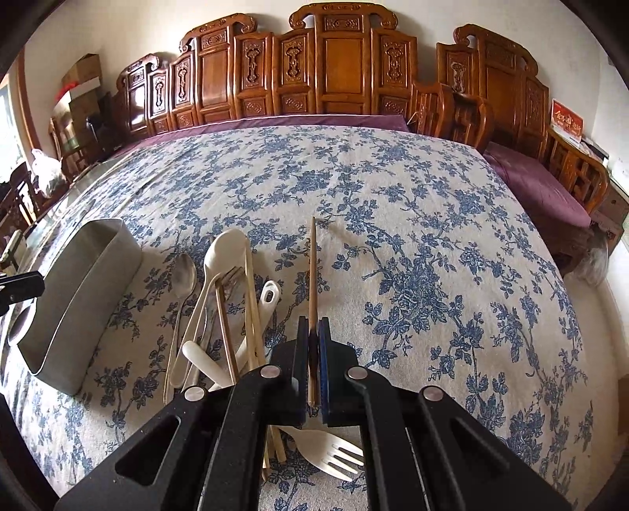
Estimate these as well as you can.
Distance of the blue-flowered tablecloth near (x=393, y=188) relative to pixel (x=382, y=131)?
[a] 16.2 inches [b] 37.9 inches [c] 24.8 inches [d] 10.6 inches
d
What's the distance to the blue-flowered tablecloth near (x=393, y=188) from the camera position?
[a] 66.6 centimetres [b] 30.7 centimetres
b
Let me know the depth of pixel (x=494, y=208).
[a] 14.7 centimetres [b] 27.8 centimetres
b
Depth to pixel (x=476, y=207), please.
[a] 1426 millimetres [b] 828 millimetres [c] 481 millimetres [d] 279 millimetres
d
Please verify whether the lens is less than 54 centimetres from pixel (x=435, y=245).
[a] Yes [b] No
a
